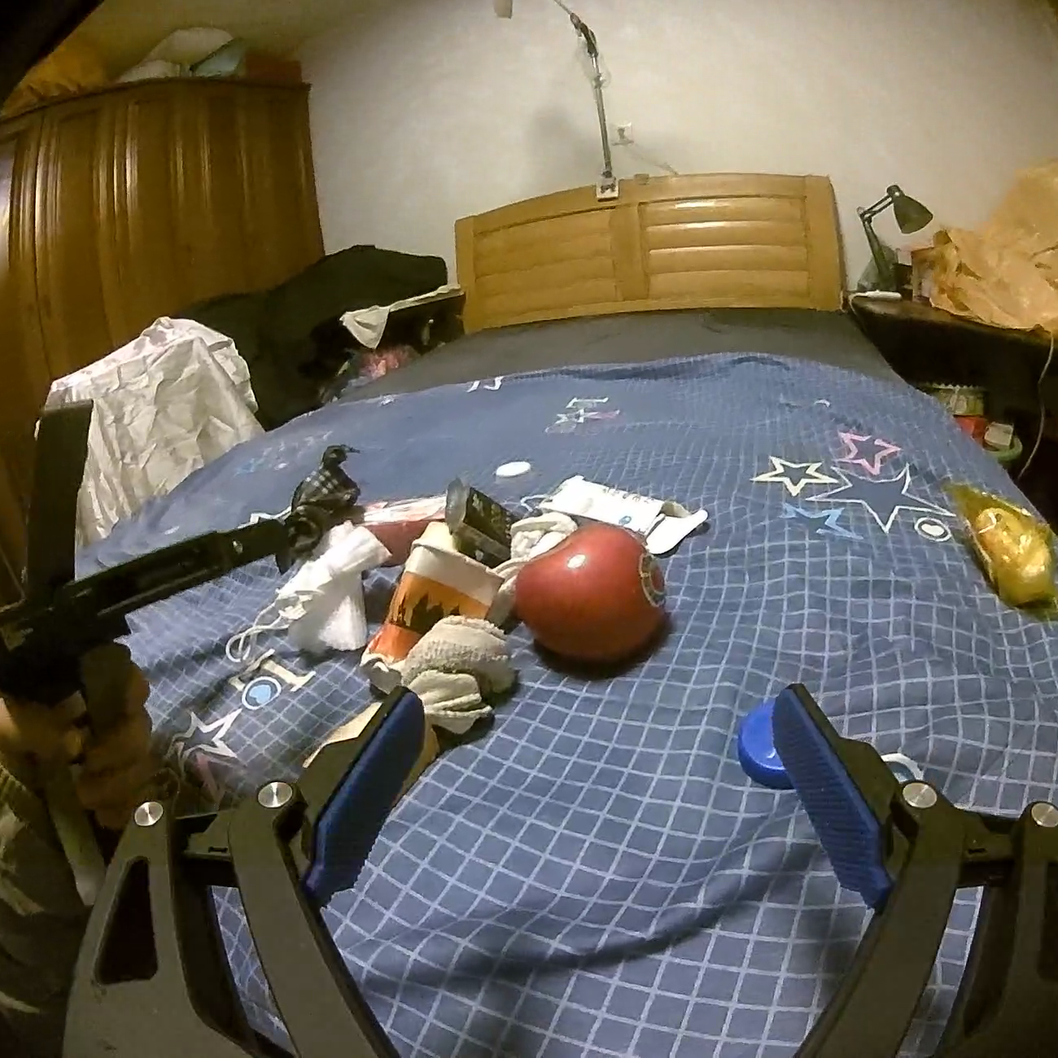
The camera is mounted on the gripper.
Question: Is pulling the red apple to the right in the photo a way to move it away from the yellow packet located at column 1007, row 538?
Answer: No.

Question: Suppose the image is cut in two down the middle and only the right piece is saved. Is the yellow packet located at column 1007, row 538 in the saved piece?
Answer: Yes.

